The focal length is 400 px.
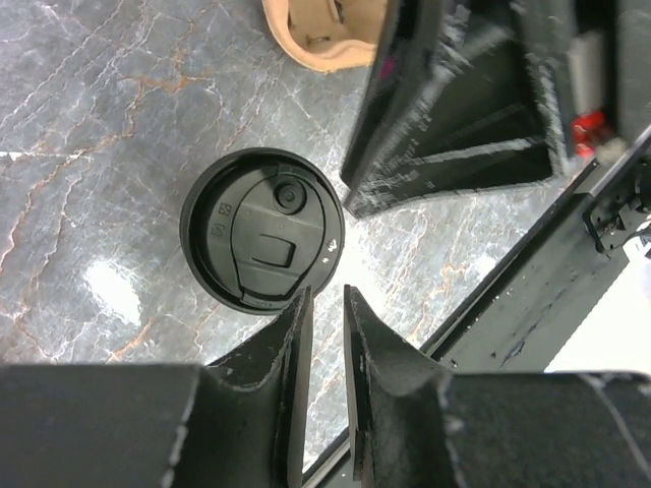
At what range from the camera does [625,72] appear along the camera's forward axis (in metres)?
0.10

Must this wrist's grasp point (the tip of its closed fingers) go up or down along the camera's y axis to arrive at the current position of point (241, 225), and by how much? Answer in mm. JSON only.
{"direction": "up", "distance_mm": 28}

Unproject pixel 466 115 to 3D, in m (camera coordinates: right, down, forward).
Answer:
(0.044, -0.042, 0.129)

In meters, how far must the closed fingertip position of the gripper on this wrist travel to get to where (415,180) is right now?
0.06

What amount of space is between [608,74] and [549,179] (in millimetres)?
39

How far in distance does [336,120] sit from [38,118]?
20.1 cm

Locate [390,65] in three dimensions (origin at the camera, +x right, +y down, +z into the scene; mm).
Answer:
(20, -60, 133)

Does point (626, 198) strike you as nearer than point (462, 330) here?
No

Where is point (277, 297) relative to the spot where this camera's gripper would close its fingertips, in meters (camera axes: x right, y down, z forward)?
(-0.026, 0.008, 0.055)

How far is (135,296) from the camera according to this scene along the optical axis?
27.4cm

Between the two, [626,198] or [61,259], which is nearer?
[61,259]

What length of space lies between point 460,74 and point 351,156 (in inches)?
2.32

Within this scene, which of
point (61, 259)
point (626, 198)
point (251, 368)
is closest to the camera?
point (251, 368)

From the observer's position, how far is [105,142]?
0.26 metres

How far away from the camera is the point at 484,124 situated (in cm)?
13.1

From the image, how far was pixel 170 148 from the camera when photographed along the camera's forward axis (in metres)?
0.28

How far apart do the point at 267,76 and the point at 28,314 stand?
0.23 meters

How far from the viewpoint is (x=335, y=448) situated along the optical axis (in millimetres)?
348

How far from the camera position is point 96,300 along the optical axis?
265 mm

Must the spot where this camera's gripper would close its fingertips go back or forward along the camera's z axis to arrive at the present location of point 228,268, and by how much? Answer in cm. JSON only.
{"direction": "forward", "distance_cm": 4.1}

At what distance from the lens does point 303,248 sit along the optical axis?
0.680ft

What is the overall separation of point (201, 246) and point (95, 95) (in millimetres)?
146

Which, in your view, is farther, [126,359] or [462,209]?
[462,209]

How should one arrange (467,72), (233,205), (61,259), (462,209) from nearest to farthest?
(467,72) < (233,205) < (61,259) < (462,209)

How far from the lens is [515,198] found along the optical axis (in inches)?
15.82

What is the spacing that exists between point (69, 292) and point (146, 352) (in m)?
0.06

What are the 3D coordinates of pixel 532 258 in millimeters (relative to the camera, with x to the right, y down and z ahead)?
(212, 14, 418)
